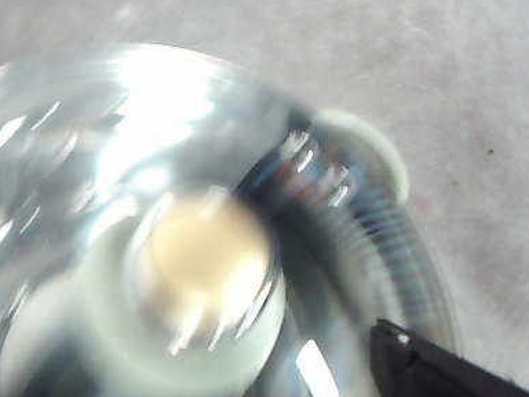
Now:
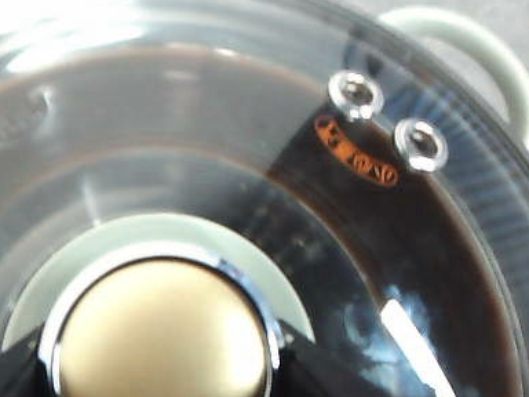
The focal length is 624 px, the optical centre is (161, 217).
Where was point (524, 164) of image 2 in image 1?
[401, 207]
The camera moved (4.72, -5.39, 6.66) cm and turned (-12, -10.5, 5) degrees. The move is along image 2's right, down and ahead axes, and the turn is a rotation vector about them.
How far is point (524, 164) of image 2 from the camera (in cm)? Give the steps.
Same point in image 1: (401, 207)
Lens distortion: small
Corrected for the turn = (401, 207) rotated by (12, 10.5, -5) degrees = (546, 37)
Parallax in y = 37 - 164 = -127 px
Pixels from centre = 37 - 217 = -180 px
Depth = (focal length × move down - pixels from centre × move ahead) / parallax = (624 × (-5.39) - (-180) × 6.66) / (-127) = (-3363.36 - (-1198.8)) / (-127) = -2164.56 / (-127) = 17.0 cm
